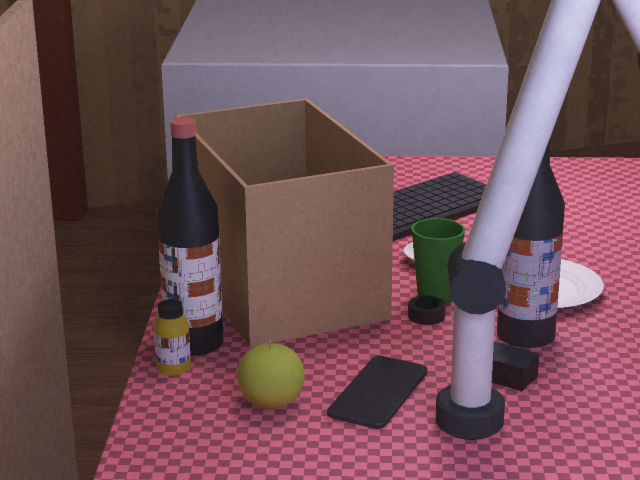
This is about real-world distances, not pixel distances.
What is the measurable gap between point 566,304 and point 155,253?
7.201 feet

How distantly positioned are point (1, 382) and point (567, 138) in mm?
2873

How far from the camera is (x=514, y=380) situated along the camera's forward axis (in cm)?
159.8

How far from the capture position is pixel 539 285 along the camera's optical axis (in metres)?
1.662

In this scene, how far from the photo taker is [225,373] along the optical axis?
164.3 cm

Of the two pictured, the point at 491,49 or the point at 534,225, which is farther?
the point at 491,49

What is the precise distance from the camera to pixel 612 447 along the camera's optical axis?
1.485 meters

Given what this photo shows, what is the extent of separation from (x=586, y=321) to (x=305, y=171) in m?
0.481

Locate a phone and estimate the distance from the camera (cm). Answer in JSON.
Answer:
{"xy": [377, 392], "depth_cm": 158.2}

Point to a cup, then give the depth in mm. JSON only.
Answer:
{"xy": [435, 254], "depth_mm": 1774}

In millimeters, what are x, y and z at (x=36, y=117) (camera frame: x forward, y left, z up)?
(2314, 495, 214)

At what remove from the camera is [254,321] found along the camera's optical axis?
1.694 metres

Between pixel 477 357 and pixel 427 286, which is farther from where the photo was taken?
pixel 427 286

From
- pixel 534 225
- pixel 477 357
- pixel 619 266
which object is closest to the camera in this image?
pixel 477 357

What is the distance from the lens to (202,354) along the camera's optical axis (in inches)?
66.41

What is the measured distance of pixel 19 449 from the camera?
222.8cm

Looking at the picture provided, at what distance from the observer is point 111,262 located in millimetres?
3768

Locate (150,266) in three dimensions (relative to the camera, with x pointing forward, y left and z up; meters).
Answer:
(3.741, 0.478, -0.075)

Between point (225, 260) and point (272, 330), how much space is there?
0.383ft
